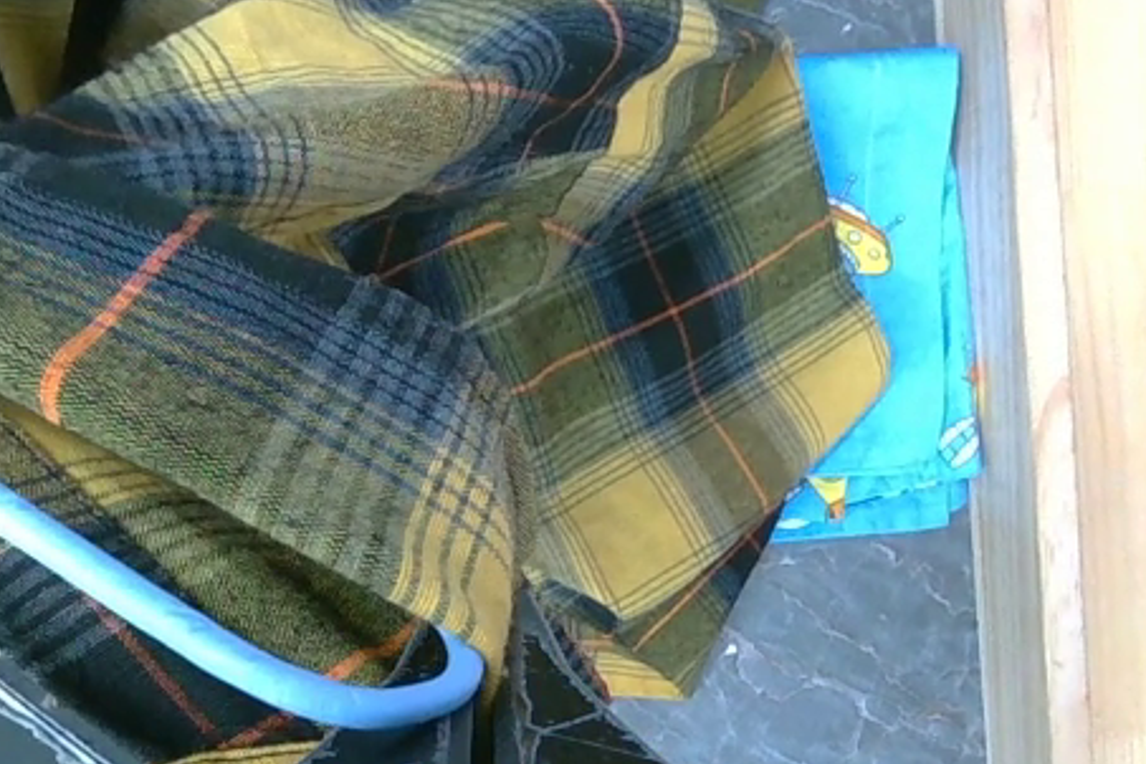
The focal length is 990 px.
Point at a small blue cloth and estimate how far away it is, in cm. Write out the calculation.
Position in the image: (894, 234)
Edge pixels: (876, 532), (901, 50)
Apparent size = sqrt((901 - 876)^2 + (532 - 50)^2) = 483 px
Real size ≈ 18.9 cm
Depth = focal length * real size / apparent size = 990 * 18.9 / 483 = 38.7 cm
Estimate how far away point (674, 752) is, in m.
0.430
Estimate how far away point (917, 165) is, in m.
0.386
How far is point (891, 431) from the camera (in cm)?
40.1
